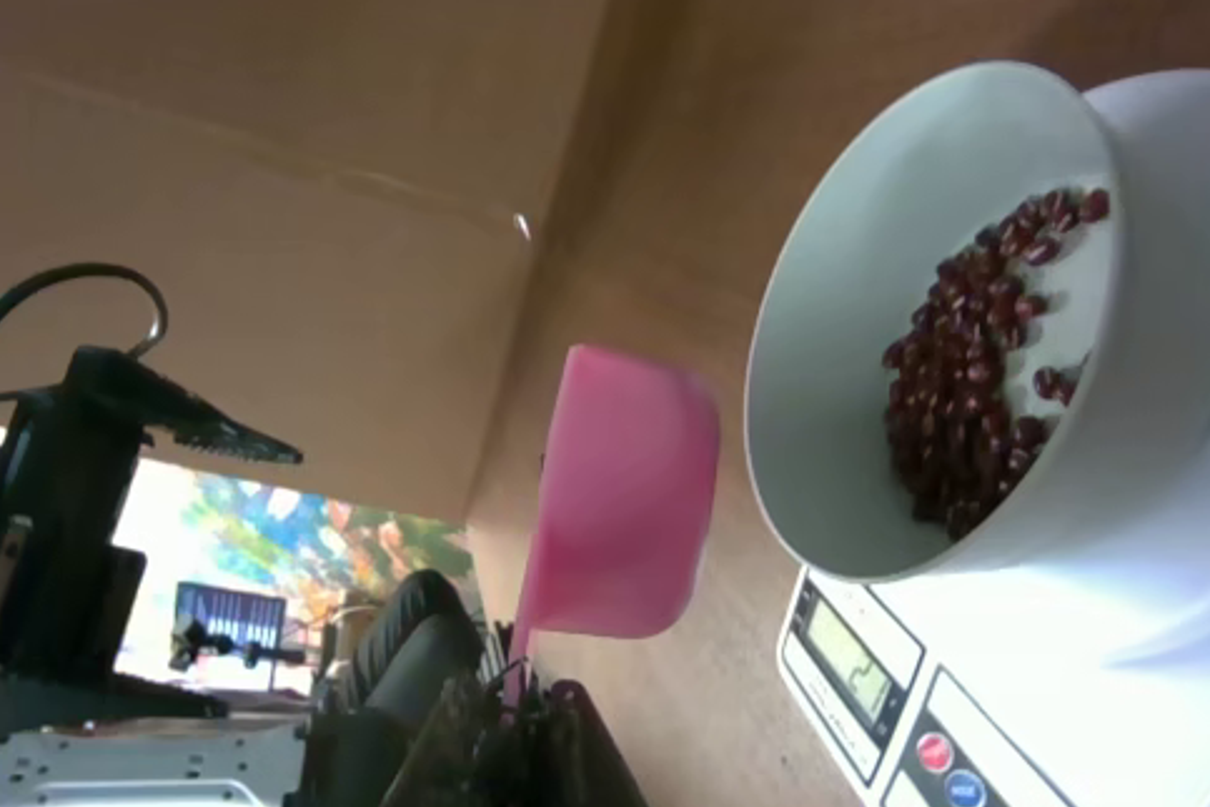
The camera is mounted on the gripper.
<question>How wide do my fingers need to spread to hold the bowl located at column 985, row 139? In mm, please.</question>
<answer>112 mm</answer>
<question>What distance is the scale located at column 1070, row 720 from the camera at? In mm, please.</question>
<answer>191 mm</answer>
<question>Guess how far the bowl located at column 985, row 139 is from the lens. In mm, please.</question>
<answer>198 mm</answer>
